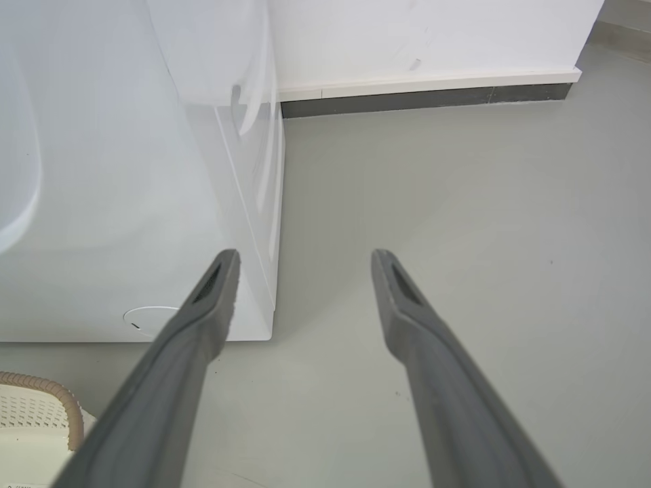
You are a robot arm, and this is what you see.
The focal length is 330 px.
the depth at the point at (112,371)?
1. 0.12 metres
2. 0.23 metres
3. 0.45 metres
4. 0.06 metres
3.
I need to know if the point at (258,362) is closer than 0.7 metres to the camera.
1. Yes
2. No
1.
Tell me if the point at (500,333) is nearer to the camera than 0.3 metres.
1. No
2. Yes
1.
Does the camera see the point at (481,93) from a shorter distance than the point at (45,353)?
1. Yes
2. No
2.
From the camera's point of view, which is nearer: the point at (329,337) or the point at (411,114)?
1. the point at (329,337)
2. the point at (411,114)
1.
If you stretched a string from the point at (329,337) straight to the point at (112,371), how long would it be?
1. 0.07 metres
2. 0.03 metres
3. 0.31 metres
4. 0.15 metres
3.
